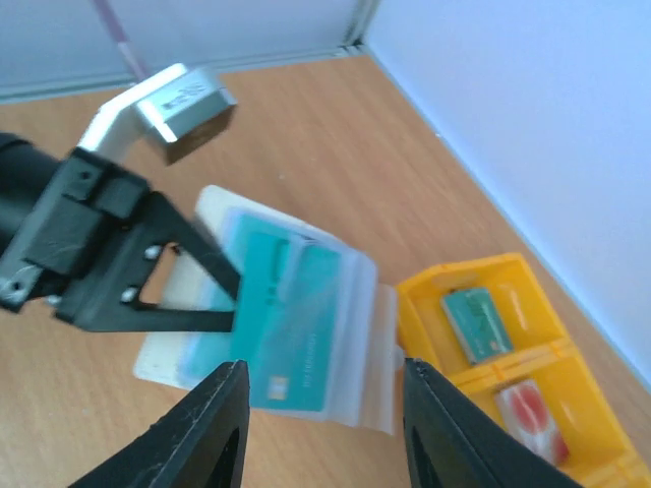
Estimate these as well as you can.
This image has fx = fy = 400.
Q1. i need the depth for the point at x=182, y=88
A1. about 18.9 cm

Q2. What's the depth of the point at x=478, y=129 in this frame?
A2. about 64.6 cm

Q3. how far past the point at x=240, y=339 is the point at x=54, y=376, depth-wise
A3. about 14.9 cm

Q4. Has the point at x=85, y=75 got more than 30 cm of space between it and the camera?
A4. yes

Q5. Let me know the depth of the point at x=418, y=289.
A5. about 45.7 cm

